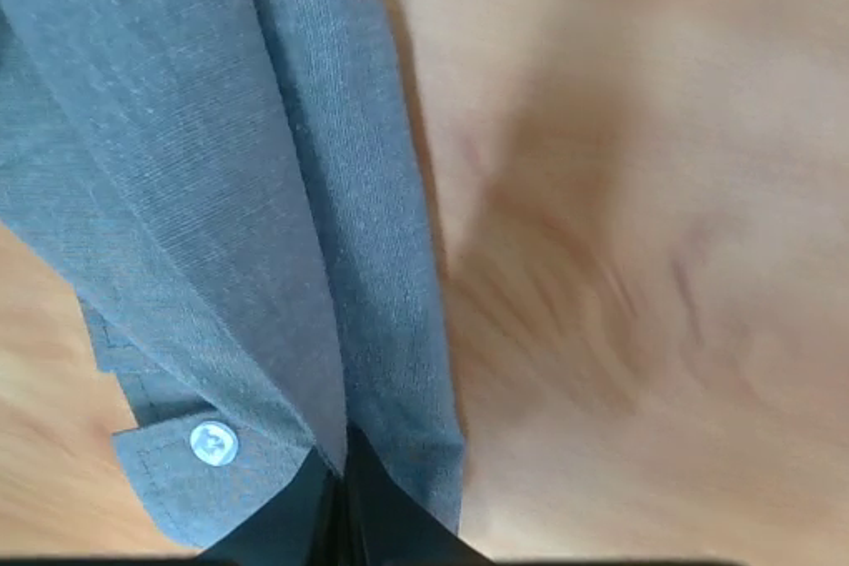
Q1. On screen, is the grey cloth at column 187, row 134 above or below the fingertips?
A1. Above.

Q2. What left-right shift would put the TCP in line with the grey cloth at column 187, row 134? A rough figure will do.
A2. Left 1 in.

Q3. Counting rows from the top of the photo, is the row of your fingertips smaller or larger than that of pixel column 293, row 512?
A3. Smaller.

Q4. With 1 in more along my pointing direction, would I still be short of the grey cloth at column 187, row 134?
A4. No.

